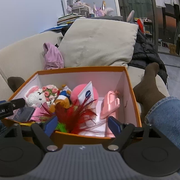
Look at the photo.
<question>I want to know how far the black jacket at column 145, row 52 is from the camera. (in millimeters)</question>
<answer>523 mm</answer>
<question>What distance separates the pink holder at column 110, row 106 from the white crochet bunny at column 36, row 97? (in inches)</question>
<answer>8.1 in</answer>
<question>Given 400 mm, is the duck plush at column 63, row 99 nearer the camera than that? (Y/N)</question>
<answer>Y</answer>
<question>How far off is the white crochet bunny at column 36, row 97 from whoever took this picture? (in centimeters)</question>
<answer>26.5 cm</answer>
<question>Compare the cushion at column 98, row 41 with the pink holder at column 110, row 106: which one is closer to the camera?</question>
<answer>the pink holder</answer>
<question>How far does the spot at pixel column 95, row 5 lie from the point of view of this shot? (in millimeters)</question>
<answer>1529 mm</answer>
